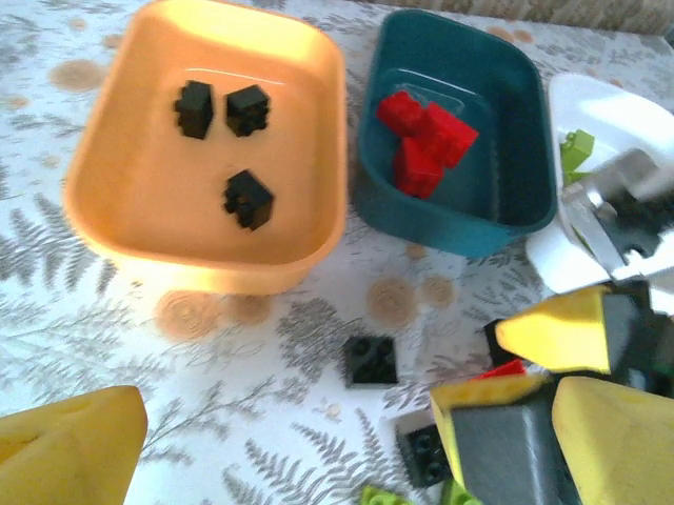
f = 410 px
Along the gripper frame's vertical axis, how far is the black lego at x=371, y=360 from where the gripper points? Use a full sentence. The up/down offset of the black lego at x=371, y=360 from the tool axis, in the gripper frame, is 10.8 centimetres down.
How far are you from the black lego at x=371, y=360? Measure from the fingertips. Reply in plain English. Straight-line range from the fingertips to the black lego at x=371, y=360: 17.9 centimetres.
